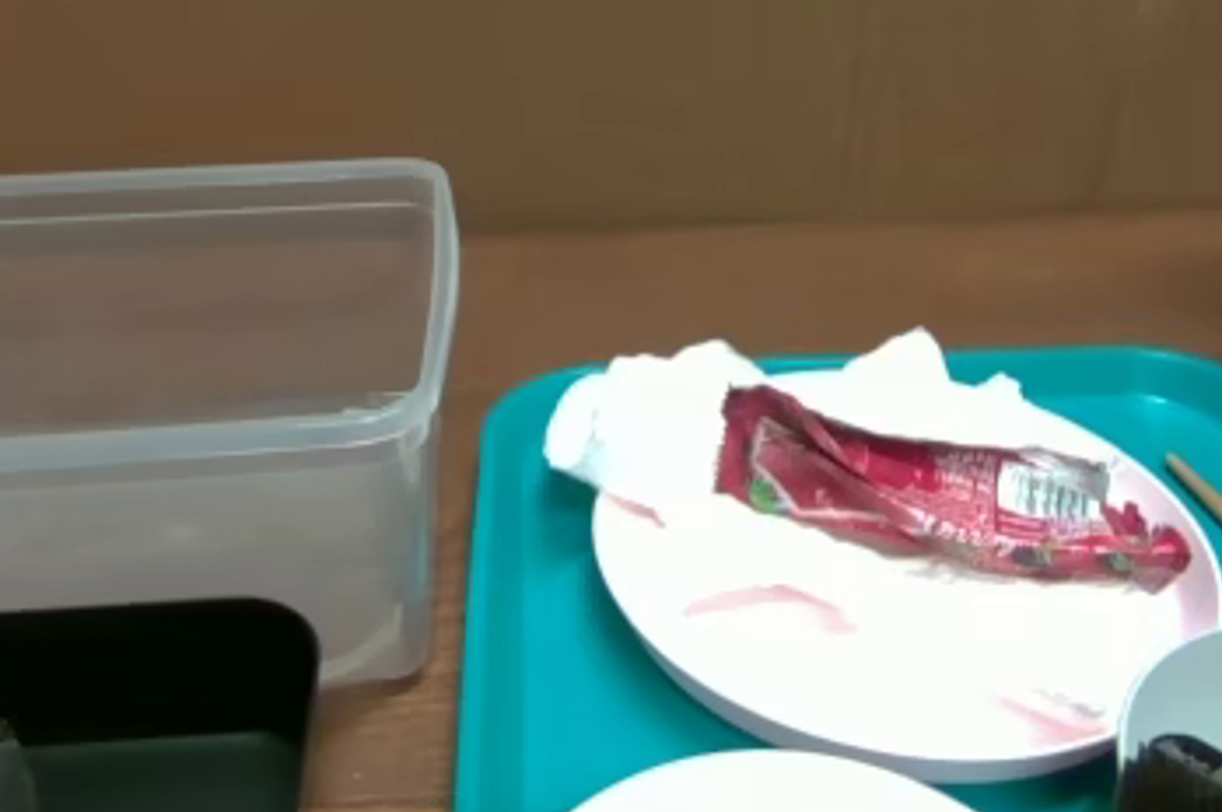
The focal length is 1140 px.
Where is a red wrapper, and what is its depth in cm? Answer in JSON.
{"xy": [1010, 512], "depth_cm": 33.8}
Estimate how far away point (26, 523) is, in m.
0.28
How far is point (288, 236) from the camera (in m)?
0.43
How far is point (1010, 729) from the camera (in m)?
0.30
